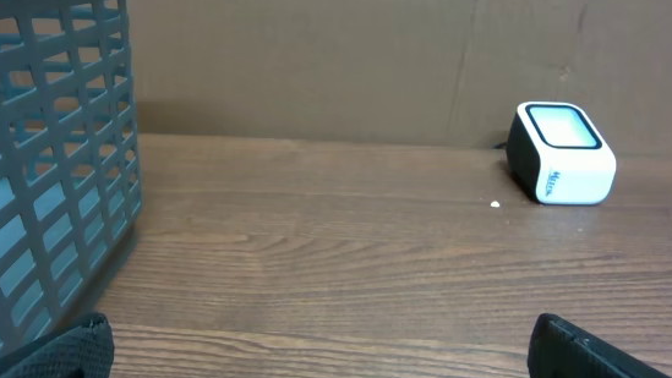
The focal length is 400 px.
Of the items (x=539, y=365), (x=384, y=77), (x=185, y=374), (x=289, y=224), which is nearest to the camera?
(x=539, y=365)

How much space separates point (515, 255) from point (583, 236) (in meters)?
0.091

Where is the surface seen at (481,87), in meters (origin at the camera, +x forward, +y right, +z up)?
(0.591, 0.211, 0.147)

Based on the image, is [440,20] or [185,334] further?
[440,20]

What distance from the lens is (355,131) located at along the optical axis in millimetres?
627

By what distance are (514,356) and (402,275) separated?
10.9 centimetres

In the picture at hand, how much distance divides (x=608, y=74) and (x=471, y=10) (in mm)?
221

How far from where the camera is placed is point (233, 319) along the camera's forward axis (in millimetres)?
311

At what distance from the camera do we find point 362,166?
55.5 cm

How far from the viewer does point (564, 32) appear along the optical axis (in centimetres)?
55.3

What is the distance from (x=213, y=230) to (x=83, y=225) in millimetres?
155

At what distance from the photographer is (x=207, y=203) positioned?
1.502ft

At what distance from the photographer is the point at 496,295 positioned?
0.348 metres

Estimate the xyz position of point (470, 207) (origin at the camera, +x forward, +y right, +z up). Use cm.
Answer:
(47.1, 15.6, -2.2)

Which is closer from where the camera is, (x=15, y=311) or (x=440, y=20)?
(x=15, y=311)

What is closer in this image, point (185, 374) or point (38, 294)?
point (38, 294)

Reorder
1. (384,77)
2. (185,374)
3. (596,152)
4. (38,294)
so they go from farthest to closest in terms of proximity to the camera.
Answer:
(384,77) > (596,152) > (185,374) > (38,294)

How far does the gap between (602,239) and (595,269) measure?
0.061m

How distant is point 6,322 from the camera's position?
198 mm

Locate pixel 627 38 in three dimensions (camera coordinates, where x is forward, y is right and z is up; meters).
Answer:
(0.556, 0.392, 0.203)

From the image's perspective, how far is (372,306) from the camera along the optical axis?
33.0cm

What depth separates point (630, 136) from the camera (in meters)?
0.625

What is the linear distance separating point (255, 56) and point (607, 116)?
1.735 ft
